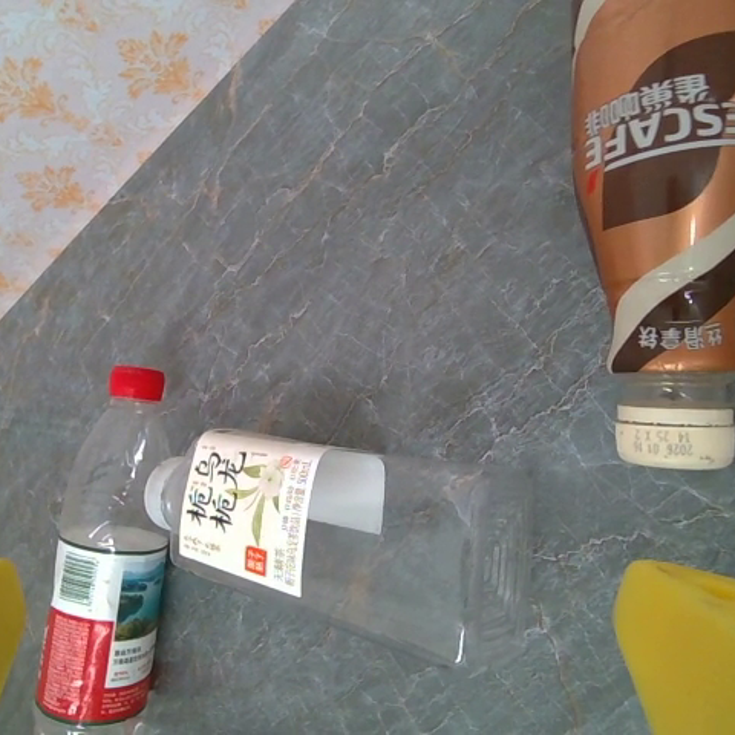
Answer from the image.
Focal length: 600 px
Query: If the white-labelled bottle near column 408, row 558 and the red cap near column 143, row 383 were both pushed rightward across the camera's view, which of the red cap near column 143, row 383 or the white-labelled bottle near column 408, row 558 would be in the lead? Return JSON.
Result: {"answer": "the white-labelled bottle"}
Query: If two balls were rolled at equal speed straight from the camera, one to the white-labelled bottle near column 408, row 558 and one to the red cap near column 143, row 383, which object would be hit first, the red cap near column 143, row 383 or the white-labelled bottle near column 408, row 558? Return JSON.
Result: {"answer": "the white-labelled bottle"}
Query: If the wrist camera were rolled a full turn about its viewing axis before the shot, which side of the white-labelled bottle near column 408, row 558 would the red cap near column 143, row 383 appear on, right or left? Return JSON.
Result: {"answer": "left"}
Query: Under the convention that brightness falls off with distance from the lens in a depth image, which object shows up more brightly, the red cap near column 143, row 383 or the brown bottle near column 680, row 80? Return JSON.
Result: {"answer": "the brown bottle"}
